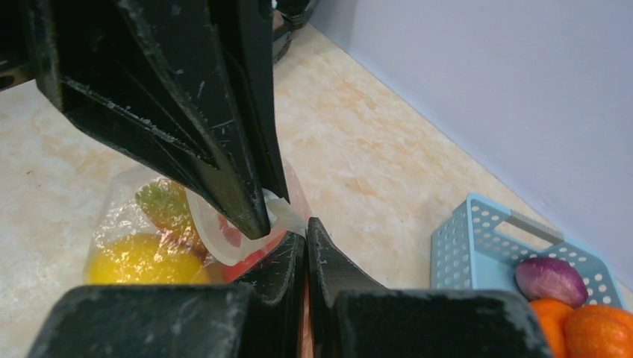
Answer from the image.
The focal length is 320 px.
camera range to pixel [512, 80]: 20.4 in.
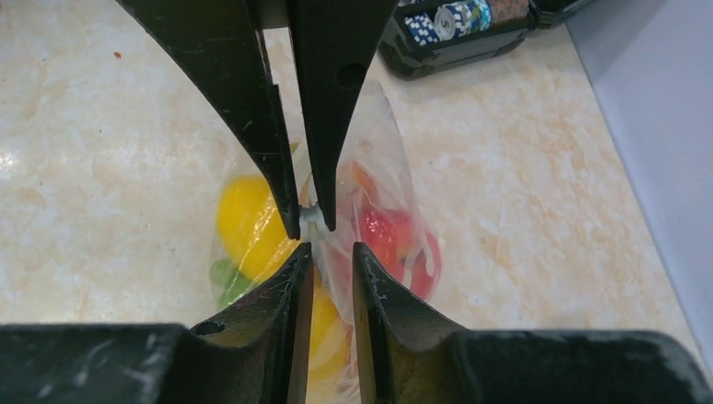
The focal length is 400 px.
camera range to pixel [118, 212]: 12.6 in.
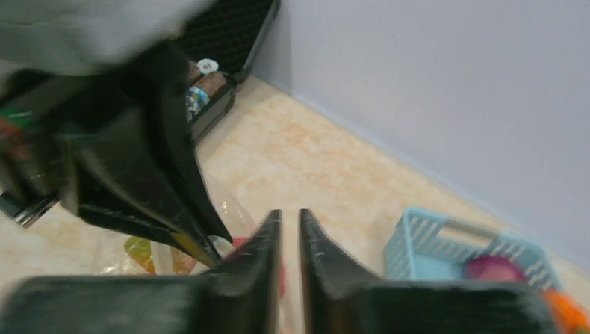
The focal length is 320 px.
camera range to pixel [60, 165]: 4.6 in.
